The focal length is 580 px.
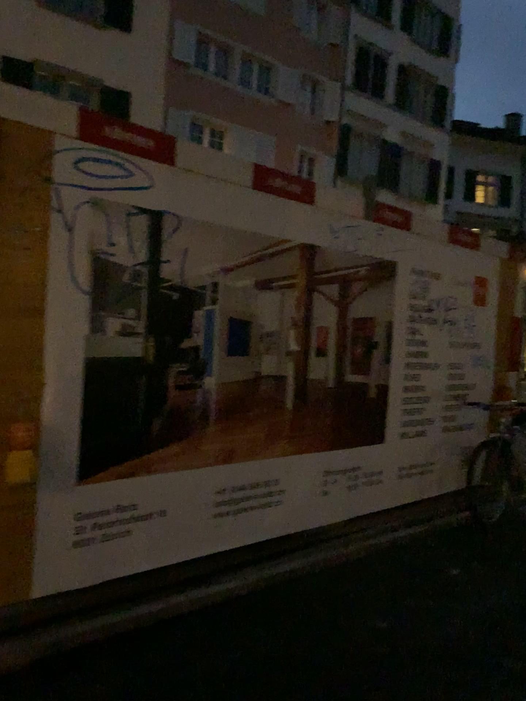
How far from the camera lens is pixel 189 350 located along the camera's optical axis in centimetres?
299

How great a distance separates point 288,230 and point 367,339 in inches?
40.8

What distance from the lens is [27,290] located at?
245 cm

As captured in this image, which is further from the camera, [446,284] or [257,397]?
[446,284]

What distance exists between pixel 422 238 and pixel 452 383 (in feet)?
4.10

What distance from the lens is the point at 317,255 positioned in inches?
141

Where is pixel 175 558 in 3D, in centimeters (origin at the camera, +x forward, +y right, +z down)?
(295, -44, 109)

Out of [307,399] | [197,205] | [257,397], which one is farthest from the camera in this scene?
[307,399]

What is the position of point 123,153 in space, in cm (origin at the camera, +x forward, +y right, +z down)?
(270, -64, -88)

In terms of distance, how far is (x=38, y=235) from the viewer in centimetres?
246

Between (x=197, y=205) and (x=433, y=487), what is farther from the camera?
(x=433, y=487)

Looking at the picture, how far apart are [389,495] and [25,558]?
262 cm

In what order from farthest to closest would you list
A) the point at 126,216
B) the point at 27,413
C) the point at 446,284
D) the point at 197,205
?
1. the point at 446,284
2. the point at 197,205
3. the point at 126,216
4. the point at 27,413

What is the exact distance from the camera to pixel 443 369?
15.1 ft

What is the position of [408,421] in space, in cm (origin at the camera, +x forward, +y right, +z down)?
(434, 109, 59)

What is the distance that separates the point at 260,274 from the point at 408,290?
4.47 feet

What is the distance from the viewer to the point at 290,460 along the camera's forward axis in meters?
3.50

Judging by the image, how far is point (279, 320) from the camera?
339cm

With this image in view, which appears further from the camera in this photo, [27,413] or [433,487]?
[433,487]

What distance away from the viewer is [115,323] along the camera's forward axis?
2.71 m

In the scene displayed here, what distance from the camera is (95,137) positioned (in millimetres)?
2578

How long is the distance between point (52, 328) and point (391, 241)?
7.88 feet

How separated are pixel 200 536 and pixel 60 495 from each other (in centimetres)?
83
